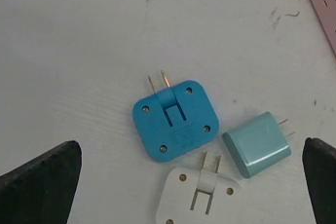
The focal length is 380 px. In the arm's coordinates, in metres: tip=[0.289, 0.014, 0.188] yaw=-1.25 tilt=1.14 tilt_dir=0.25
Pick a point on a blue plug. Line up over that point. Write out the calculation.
Blue plug: at (175, 121)
Going straight down, the gripper lands at: (168, 170)
Offset right in the image ≈ 0.005 m
Offset up in the image ≈ 0.040 m
Image right, in the arm's axes = (cos(yaw), sin(yaw)) = (cos(-1.25), sin(-1.25)) = (0.315, -0.949)
Image up, in the arm's axes = (-sin(yaw), cos(yaw)) = (0.949, 0.315)
Move = offset right × image right + offset up × image up = 0.005 × (0.315, -0.949) + 0.040 × (0.949, 0.315) = (0.040, 0.008) m
New position = tip + move = (0.289, 0.014) + (0.040, 0.008) = (0.329, 0.022) m
Length of the move = √(0.040² + 0.008²) = 0.041 m
Lined up before the move (within 0.02 m)? 0.041 ≥ 0.02, so no
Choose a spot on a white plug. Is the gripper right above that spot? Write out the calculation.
White plug: at (199, 207)
Going straight down, the gripper lands at: (168, 170)
Offset right in the image ≈ 0.024 m
Offset up in the image ≈ -0.029 m
Image right, in the arm's axes = (cos(yaw), sin(yaw)) = (cos(-1.25), sin(-1.25)) = (0.315, -0.949)
Image up, in the arm's axes = (-sin(yaw), cos(yaw)) = (0.949, 0.315)
Move = offset right × image right + offset up × image up = 0.024 × (0.315, -0.949) + (-0.029) × (0.949, 0.315) = (-0.020, -0.032) m
New position = tip + move = (0.289, 0.014) + (-0.020, -0.032) = (0.269, -0.018) m
Length of the move = √((-0.020)² + (-0.032)²) = 0.038 m
Lined up (within 0.02 m)? 0.038 ≥ 0.02, so no
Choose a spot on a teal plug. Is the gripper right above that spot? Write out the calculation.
Teal plug: at (256, 144)
Going straight down, the gripper lands at: (168, 170)
Offset right in the image ≈ 0.070 m
Offset up in the image ≈ 0.020 m
Image right, in the arm's axes = (cos(yaw), sin(yaw)) = (cos(-1.25), sin(-1.25)) = (0.315, -0.949)
Image up, in the arm's axes = (-sin(yaw), cos(yaw)) = (0.949, 0.315)
Move = offset right × image right + offset up × image up = 0.070 × (0.315, -0.949) + 0.020 × (0.949, 0.315) = (0.041, -0.060) m
New position = tip + move = (0.289, 0.014) + (0.041, -0.060) = (0.330, -0.046) m
Length of the move = √(0.041² + (-0.060)²) = 0.073 m
Lined up (within 0.02 m)? 0.073 ≥ 0.02, so no
